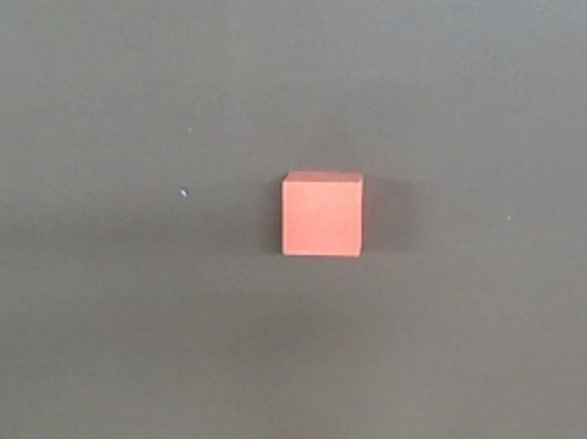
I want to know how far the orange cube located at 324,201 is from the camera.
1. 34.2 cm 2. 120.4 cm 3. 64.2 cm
3.
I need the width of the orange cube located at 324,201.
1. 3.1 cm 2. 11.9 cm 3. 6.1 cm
3.
